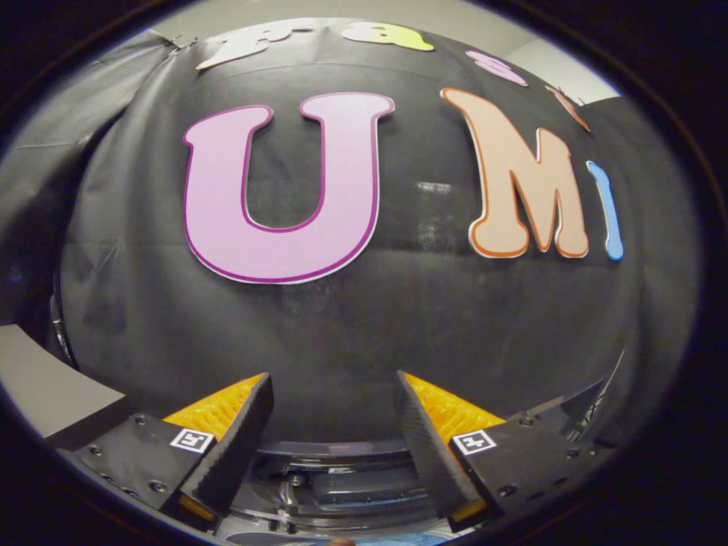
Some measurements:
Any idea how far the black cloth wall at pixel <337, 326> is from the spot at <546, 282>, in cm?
32.1

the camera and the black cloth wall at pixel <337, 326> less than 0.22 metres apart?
nope

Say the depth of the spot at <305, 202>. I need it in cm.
26.3

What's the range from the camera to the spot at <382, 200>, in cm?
27.1

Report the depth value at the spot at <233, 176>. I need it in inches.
10.0

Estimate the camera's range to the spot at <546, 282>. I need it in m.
0.310

